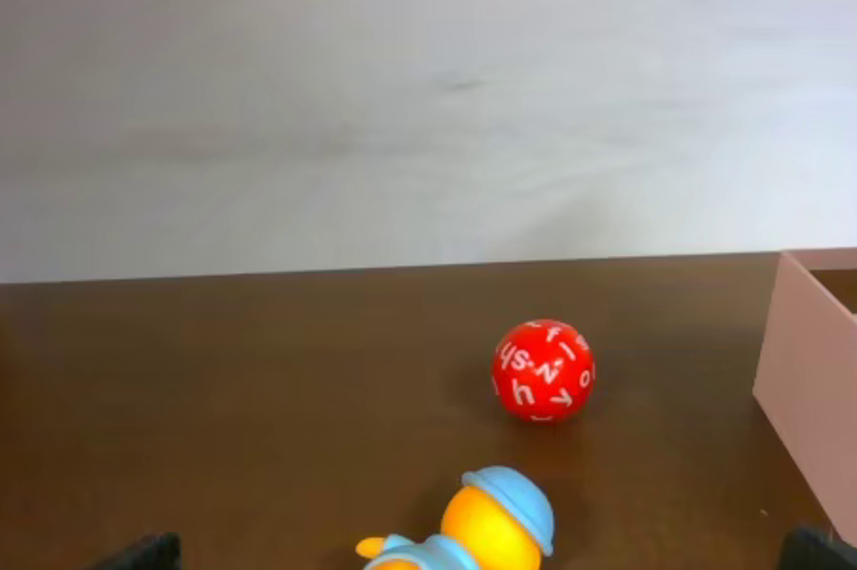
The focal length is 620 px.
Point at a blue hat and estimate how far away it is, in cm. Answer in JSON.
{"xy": [506, 485], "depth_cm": 28.8}
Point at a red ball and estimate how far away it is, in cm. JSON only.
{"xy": [544, 369], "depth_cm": 37.1}
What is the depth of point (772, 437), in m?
0.380
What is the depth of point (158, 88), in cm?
56.5
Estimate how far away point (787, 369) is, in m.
0.378
